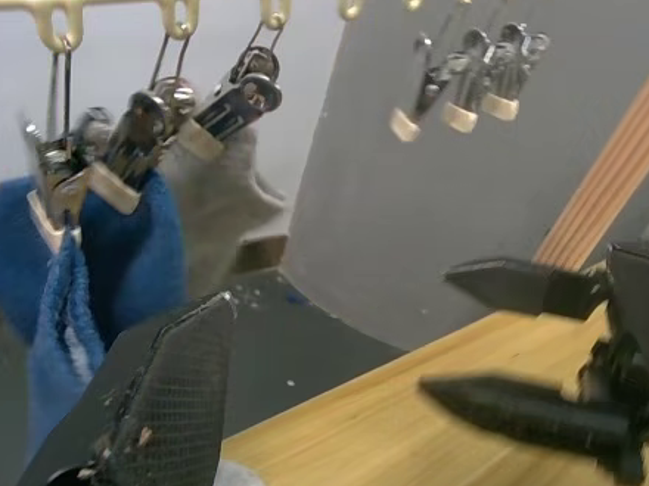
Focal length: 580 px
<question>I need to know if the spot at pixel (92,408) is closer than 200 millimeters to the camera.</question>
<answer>Yep</answer>
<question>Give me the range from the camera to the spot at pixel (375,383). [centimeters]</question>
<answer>40.3 centimeters, roughly.</answer>
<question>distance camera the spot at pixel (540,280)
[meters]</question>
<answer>I'd estimate 0.236 meters.</answer>
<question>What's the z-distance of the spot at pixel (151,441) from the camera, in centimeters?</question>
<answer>7.1 centimeters, roughly.</answer>
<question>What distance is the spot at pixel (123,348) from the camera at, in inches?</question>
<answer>About 3.2 inches.</answer>
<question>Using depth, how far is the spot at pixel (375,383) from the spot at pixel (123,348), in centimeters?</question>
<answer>My estimate is 33.8 centimeters.</answer>
